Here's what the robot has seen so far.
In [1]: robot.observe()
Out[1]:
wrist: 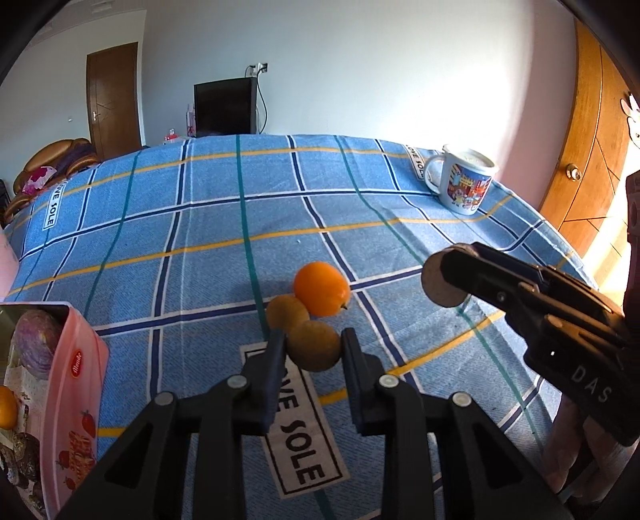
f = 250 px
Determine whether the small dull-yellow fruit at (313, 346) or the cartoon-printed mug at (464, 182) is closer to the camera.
The small dull-yellow fruit

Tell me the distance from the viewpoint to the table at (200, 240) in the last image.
0.219 m

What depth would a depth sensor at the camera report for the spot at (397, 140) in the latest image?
1.019 m

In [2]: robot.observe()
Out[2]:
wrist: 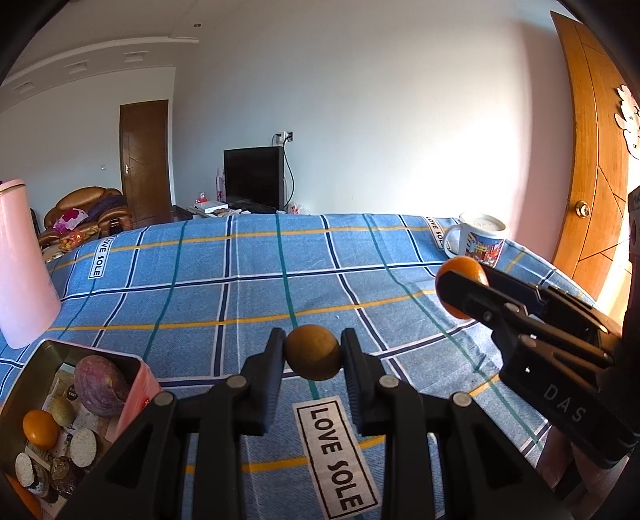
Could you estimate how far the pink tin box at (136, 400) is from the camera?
0.109 m

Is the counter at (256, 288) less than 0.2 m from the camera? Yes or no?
No

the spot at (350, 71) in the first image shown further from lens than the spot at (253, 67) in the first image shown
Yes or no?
No

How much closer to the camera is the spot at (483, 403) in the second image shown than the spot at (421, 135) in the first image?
0.780 m

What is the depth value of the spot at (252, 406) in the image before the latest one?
0.069 m

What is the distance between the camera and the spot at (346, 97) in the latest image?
1.149 m

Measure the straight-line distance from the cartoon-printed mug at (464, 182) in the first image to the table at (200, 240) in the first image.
0.366 m

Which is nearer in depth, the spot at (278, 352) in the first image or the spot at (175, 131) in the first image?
The spot at (278, 352) in the first image

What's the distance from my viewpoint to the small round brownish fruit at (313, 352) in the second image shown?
0.105 m

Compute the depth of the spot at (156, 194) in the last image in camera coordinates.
3.447 m

